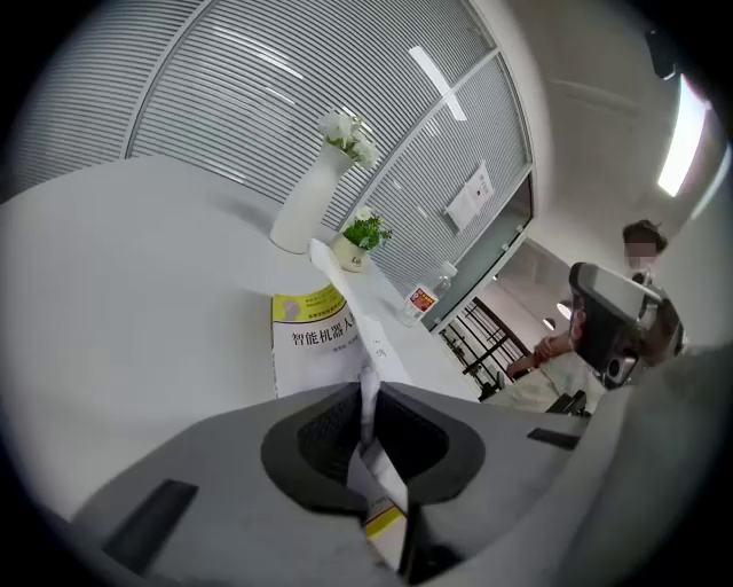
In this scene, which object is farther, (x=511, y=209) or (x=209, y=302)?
(x=511, y=209)

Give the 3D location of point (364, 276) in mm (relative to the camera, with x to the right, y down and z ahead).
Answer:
(-9, -62, 562)

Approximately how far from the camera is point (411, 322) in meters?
0.444

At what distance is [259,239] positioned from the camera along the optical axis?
32.8 cm

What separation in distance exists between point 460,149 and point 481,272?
177.5cm

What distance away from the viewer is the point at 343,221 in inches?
34.89

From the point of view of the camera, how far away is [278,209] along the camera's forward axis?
23.22 inches

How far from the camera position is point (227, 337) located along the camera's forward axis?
143 millimetres

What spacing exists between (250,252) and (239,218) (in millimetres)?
161

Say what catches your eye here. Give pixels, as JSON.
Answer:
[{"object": "pinched cover", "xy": [336, 336]}, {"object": "yellow header", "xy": [315, 305]}]

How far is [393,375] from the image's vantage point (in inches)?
9.30

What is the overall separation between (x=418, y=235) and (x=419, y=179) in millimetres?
391

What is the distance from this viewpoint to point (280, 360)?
156 millimetres

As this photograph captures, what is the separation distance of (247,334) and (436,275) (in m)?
0.405

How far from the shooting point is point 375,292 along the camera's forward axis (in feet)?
1.651

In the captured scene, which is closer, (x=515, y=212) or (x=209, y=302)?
(x=209, y=302)

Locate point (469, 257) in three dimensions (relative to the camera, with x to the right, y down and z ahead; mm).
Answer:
(1441, -544, 2217)

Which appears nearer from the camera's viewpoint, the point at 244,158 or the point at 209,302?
the point at 209,302
